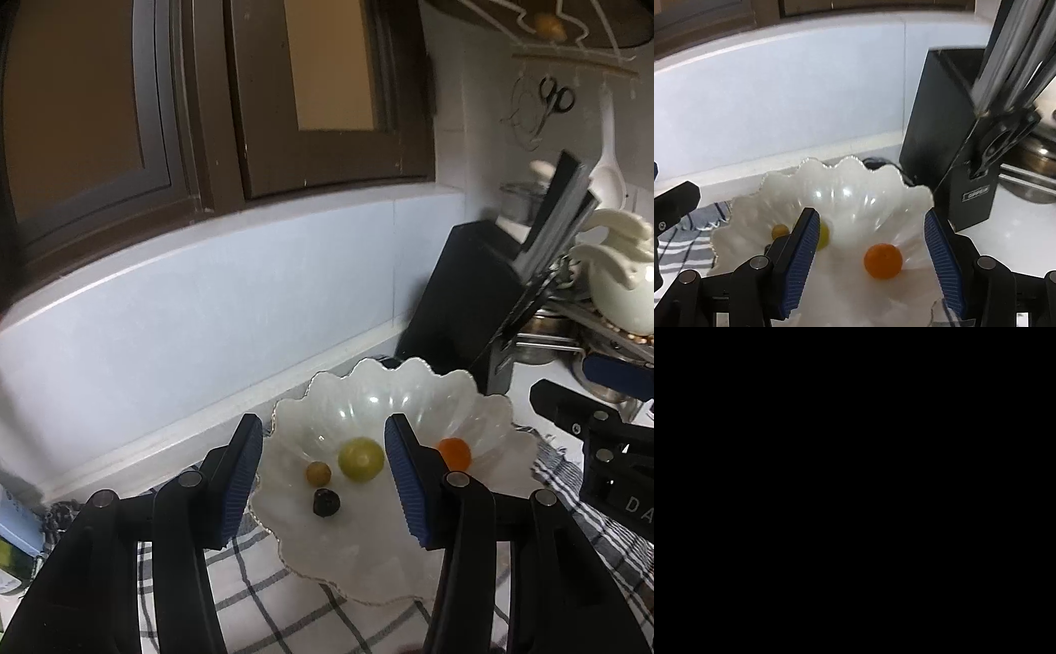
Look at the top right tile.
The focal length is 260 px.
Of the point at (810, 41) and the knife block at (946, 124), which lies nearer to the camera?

The knife block at (946, 124).

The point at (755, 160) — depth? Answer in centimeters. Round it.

About 41 centimeters.

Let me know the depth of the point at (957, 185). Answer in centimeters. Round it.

About 29 centimeters.

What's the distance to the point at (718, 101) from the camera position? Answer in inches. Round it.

About 13 inches.

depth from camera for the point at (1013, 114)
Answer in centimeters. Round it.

About 20 centimeters.

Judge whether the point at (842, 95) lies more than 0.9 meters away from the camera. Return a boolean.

False

